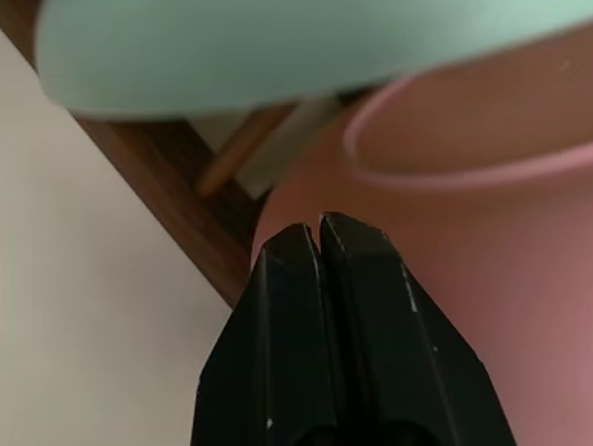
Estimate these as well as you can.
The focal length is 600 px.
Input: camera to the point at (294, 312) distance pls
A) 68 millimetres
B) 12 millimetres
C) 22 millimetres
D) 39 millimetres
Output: A
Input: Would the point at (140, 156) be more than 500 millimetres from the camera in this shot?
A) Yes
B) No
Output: B
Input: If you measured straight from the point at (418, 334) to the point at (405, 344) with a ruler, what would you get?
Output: 2 millimetres
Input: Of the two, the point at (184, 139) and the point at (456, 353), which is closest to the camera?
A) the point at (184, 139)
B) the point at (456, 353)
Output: B
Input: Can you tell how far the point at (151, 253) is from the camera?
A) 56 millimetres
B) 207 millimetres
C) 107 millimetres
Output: B
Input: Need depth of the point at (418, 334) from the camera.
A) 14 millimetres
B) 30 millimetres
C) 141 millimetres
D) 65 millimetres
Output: D
